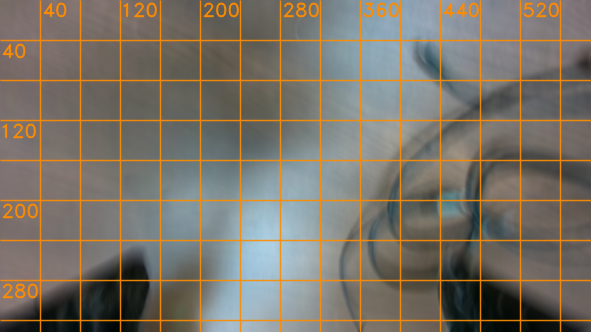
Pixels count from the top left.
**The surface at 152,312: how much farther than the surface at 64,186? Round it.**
Approximately 6 cm.

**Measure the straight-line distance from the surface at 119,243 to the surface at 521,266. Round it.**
Approximately 44 cm.

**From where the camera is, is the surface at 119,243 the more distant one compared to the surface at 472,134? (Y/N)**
Y.

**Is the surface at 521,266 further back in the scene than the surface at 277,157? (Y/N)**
Y.

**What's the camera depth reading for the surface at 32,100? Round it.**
Approximately 26 cm.

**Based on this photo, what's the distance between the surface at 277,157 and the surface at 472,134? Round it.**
Approximately 18 cm.

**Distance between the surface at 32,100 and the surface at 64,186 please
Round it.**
Approximately 8 cm.

